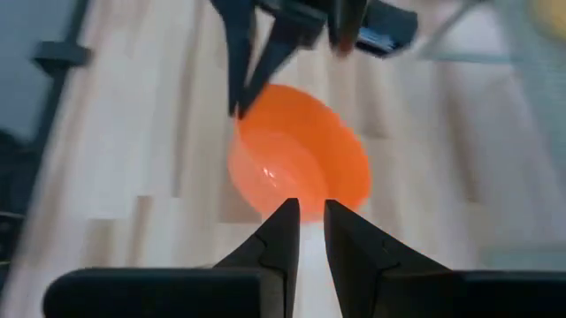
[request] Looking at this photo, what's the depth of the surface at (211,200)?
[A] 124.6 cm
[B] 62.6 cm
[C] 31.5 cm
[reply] C
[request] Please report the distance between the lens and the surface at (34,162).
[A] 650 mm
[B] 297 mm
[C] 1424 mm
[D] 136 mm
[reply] B
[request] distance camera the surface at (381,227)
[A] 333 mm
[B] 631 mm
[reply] A
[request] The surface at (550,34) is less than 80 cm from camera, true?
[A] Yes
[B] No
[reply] A
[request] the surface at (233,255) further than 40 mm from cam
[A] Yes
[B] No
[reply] A
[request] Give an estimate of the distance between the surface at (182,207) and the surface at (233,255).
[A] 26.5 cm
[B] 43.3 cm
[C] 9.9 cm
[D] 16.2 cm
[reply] A
